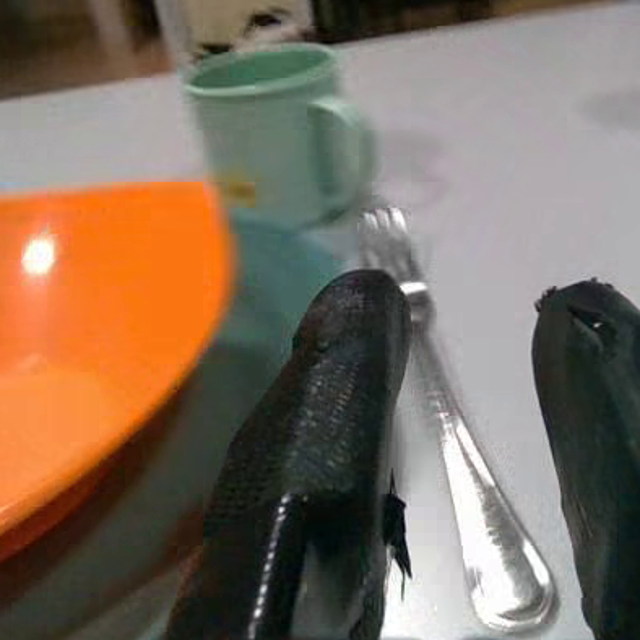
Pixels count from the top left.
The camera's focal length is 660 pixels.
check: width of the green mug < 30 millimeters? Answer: Nope.
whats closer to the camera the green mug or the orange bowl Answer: Should be the orange bowl.
